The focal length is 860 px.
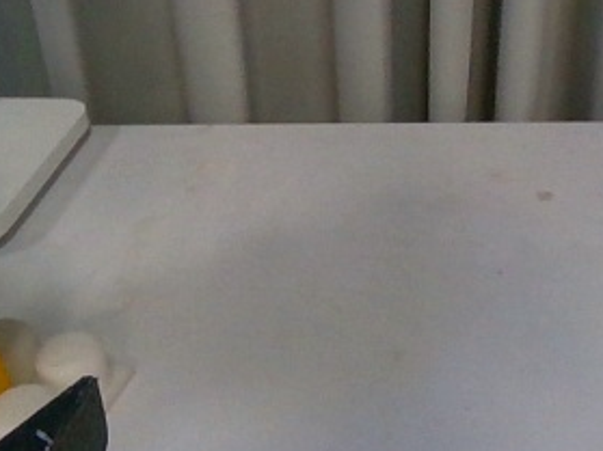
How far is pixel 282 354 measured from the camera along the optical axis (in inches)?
14.57

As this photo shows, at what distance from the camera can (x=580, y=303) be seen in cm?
38.7

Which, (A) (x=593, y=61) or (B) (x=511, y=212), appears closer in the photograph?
(B) (x=511, y=212)

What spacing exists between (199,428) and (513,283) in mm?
163

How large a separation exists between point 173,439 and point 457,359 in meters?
0.12

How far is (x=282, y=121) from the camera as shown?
2.045 ft

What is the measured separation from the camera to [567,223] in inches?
17.62

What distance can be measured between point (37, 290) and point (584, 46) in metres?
0.37

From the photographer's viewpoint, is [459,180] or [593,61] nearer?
[459,180]

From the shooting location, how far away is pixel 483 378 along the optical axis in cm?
34.8

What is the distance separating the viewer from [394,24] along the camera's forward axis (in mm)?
559

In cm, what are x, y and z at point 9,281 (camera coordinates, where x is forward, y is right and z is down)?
(43.1, -14.1, 2.7)

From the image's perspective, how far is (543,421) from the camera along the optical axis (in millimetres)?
325

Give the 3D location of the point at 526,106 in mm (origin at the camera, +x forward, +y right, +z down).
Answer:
(554, 148, -78)

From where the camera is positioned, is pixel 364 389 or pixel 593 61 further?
pixel 593 61

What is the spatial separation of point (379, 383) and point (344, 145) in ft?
0.75

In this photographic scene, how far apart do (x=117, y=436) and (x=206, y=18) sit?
315 millimetres

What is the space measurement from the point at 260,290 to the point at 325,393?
80mm

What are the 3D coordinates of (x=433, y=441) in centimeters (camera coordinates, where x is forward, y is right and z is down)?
(32.1, 5.0, 8.1)

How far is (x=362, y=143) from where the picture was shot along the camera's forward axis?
1.802 ft

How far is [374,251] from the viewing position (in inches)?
17.14

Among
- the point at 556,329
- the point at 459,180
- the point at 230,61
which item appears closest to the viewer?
the point at 556,329

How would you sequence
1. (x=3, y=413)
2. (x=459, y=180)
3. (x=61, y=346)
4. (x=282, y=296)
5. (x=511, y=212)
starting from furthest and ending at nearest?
(x=459, y=180) → (x=511, y=212) → (x=282, y=296) → (x=61, y=346) → (x=3, y=413)
